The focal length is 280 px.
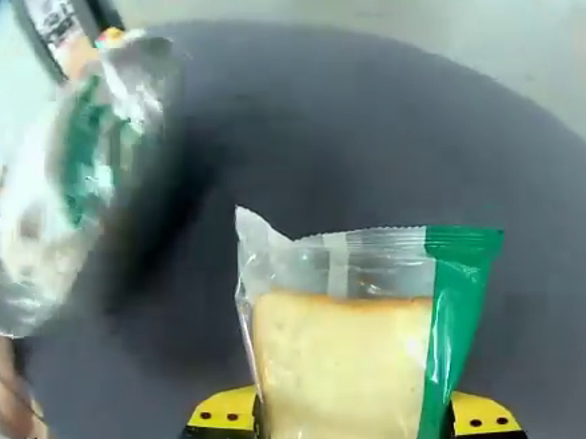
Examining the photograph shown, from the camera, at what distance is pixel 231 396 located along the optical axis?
0.286 feet

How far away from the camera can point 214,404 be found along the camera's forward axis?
8.2 cm

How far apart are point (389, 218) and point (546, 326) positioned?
0.620 ft

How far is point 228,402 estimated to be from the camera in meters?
0.084

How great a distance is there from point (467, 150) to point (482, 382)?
0.757ft

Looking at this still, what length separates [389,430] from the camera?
0.066 m

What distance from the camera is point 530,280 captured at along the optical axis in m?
0.188

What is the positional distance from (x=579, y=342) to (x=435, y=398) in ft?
0.888

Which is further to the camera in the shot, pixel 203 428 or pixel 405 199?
pixel 405 199

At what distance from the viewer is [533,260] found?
0.641 feet

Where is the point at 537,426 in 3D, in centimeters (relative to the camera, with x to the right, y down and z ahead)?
(21.3, 18.3, 12.6)

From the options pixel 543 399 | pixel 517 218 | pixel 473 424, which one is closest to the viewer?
pixel 473 424

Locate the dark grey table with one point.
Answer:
(347, 144)

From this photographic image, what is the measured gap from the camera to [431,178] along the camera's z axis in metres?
0.238

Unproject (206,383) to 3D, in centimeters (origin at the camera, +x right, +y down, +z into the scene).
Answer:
(-6.9, 11.5, 17.4)

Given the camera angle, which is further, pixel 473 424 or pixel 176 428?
pixel 176 428

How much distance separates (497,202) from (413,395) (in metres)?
0.238

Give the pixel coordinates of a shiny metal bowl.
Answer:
(54, 198)

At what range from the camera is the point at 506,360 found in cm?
16.1
